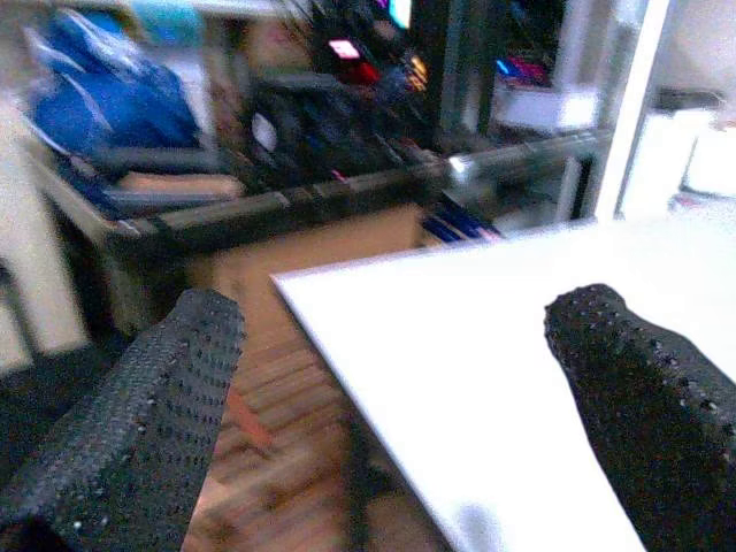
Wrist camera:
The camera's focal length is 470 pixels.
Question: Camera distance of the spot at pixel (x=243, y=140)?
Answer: about 0.838 meters

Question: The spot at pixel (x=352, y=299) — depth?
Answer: about 0.375 meters

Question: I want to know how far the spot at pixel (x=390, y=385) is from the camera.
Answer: about 0.282 meters

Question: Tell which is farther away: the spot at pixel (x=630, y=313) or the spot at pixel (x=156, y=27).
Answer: the spot at pixel (x=156, y=27)

